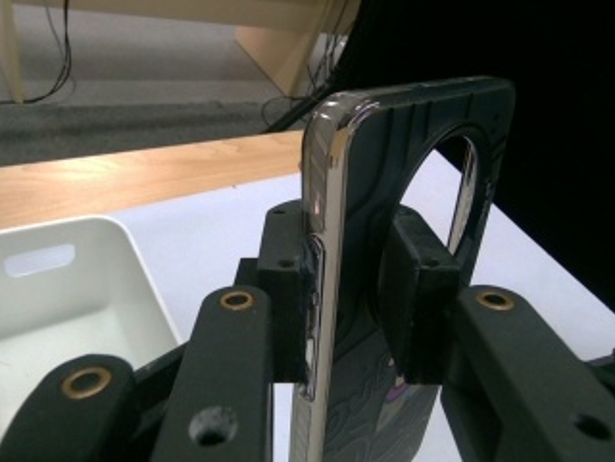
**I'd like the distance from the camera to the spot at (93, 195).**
Maybe 16.7 in.

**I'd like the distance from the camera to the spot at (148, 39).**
Maybe 77.9 in.

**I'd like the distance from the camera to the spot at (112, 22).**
Maybe 76.9 in.

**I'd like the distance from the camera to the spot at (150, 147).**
Maybe 58.5 in.

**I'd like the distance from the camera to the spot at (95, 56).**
Maybe 68.0 in.

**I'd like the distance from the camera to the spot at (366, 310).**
Maybe 3.7 in.

